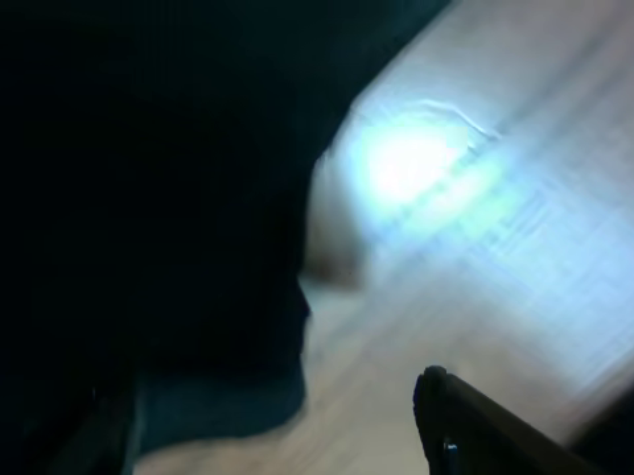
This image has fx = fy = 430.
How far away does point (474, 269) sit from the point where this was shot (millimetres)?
Looks like 121 mm.
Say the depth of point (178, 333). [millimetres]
About 102 mm.
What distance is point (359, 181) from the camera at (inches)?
About 3.9 in.
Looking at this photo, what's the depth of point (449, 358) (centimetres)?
Looks like 13.6 cm.
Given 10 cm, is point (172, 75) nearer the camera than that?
Yes.
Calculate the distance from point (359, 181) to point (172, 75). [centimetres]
About 4.6 cm, straight-line.
